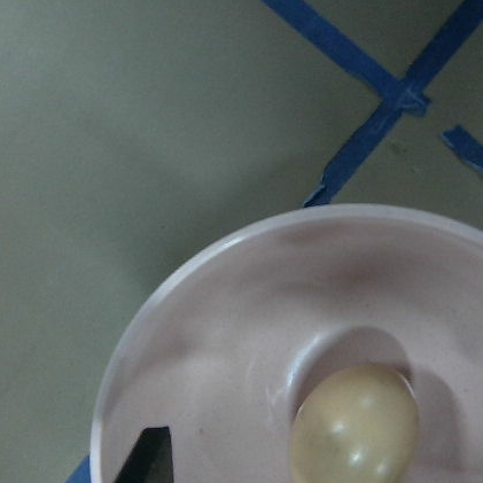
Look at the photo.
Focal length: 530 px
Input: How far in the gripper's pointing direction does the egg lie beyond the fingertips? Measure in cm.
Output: 1.8 cm
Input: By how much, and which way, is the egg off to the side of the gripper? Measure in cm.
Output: 1.0 cm to the right
